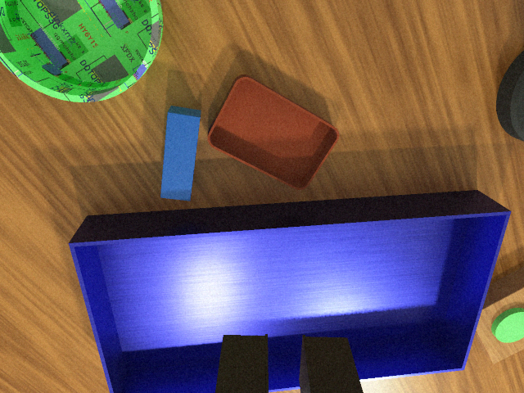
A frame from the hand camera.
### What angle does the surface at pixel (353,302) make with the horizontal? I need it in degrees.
0

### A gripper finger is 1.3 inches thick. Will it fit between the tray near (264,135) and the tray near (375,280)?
no

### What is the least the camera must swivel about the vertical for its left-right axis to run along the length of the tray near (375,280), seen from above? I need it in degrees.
1

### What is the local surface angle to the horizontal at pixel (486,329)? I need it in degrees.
0

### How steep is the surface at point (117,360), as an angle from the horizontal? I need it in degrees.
90

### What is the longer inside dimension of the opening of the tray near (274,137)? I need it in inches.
3.5

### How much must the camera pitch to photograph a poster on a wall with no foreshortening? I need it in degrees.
64

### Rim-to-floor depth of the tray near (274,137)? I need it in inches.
0.5

